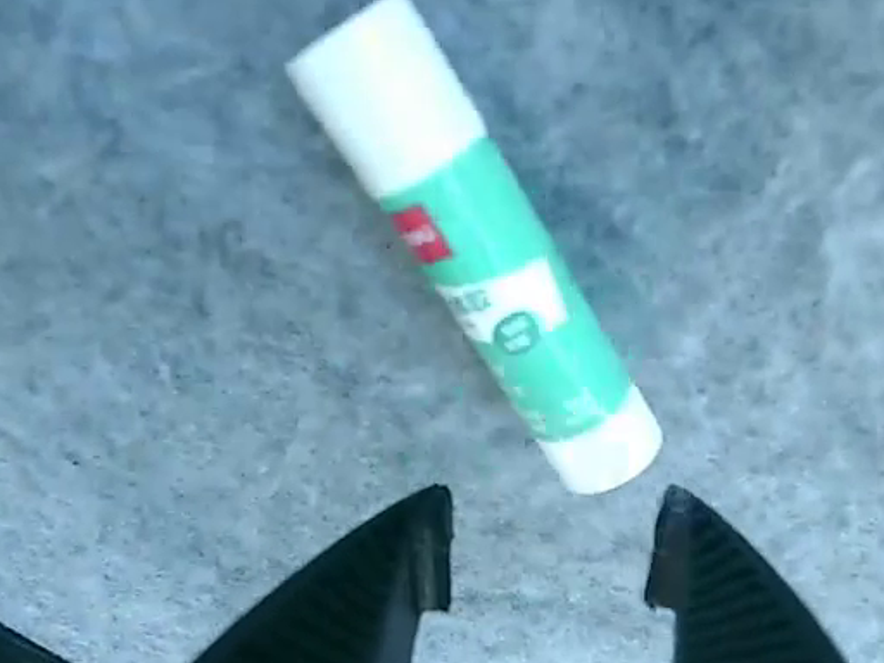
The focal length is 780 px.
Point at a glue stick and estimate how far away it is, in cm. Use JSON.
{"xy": [473, 249], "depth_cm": 11.5}
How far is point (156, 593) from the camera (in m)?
0.21
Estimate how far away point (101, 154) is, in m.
0.13
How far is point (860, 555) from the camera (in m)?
0.17
